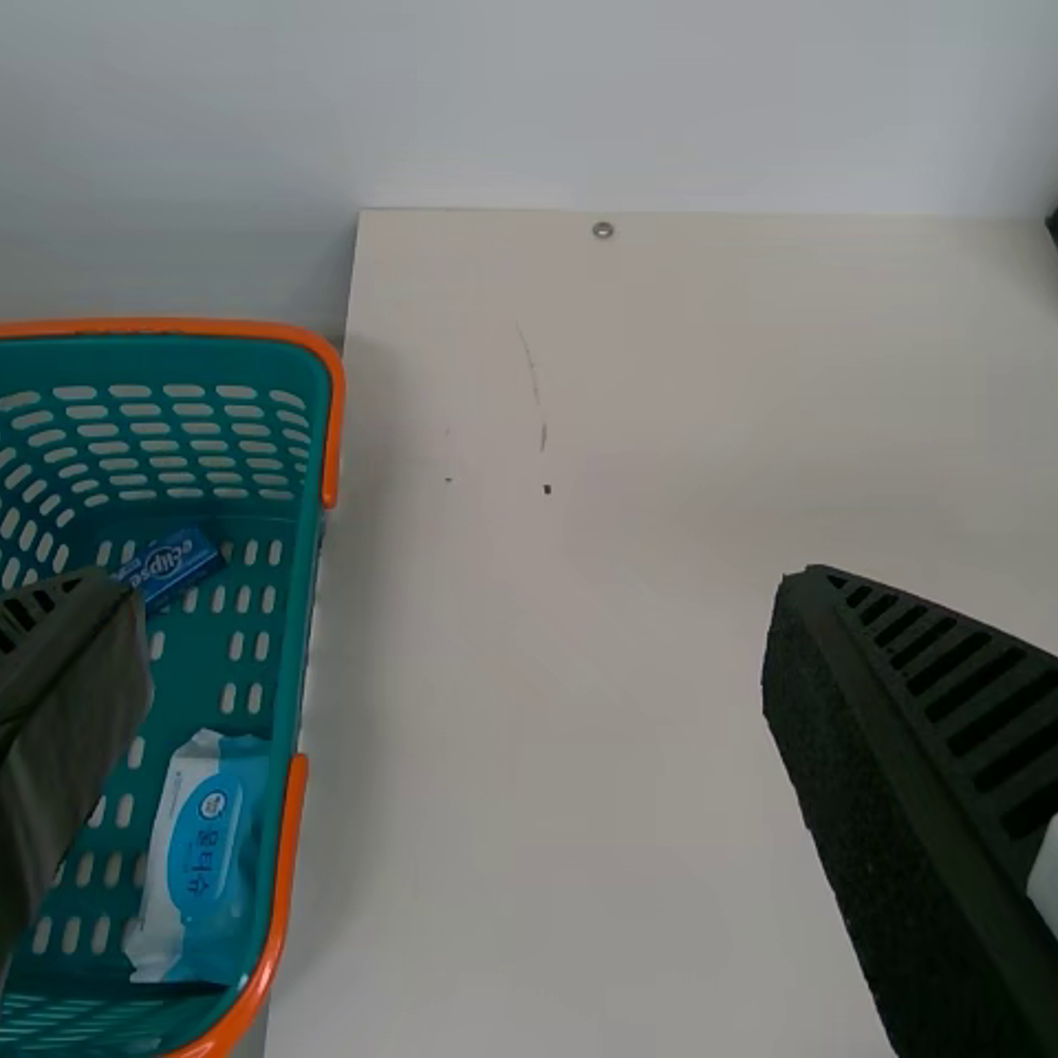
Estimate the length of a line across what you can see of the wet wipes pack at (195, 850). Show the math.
True size ≈ 14.2 cm
Endpoints: (183, 980), (208, 730)
Apparent size = √((208 − 183)² + (980 − 730)²) = 251 px
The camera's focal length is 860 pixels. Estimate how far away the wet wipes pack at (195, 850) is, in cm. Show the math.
Distance from the camera = focal length × true size / apparent size = 860 × 14.2 / 251 = 48.7 cm
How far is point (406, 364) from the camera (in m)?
0.543
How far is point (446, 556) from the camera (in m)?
0.480
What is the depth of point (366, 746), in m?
0.430
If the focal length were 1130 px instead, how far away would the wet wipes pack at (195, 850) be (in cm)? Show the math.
Distance from the camera = focal length × true size / apparent size = 1130 × 14.2 / 251 = 63.9 cm
